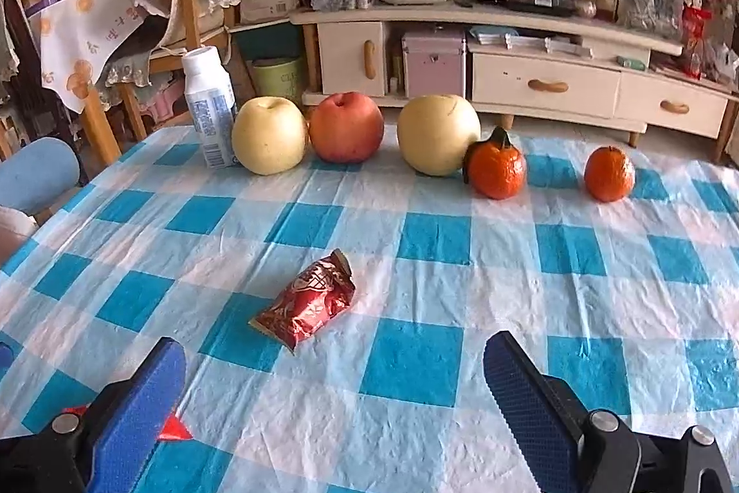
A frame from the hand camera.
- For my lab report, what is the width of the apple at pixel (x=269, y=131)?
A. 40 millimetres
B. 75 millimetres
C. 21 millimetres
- B. 75 millimetres
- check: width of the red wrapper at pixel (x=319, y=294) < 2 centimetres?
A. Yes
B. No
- B. No
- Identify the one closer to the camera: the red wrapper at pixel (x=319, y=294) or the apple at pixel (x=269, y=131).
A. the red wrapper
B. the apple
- A. the red wrapper
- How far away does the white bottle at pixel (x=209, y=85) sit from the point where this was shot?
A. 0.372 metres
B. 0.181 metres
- A. 0.372 metres
